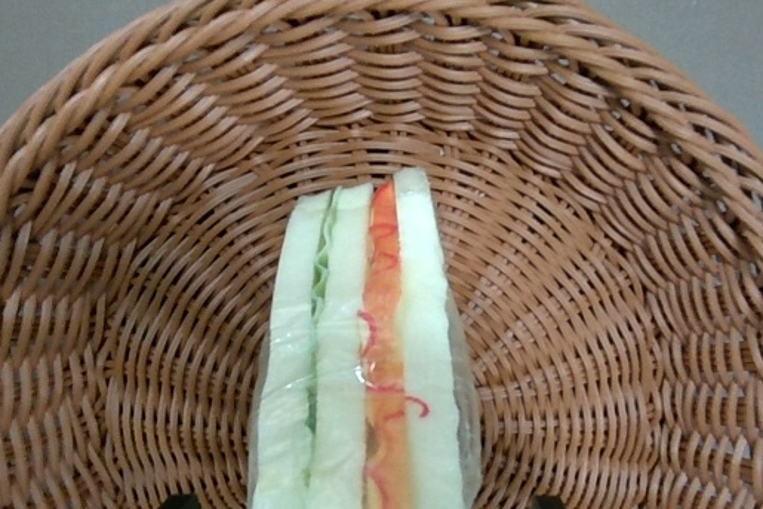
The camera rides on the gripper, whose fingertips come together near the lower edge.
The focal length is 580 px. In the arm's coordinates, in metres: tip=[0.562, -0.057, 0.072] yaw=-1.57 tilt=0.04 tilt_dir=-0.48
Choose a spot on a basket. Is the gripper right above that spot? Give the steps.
Basket: at (643, 303)
Going straight down, the gripper lands at: (370, 506)
Offset right in the picture ≈ 0.102 m
Offset up in the picture ≈ 0.050 m
Picture right, in the arm's axes = (cos(yaw), sin(yaw)) = (cos(-1.57), sin(-1.57)) = (0.001, -1.000)
Picture up, in the arm's axes = (-sin(yaw), cos(yaw)) = (1.000, 0.001)
Move = offset right × picture right + offset up × picture up = 0.102 × (0.001, -1.000) + 0.050 × (1.000, 0.001) = (0.050, -0.102) m
Goal = tip + move = (0.562, -0.057) + (0.050, -0.102) = (0.612, -0.159) m
Distance to move = √(0.050² + (-0.102)²) = 0.114 m
Lined up (within 0.02 m)? 0.114 ≥ 0.02, so no
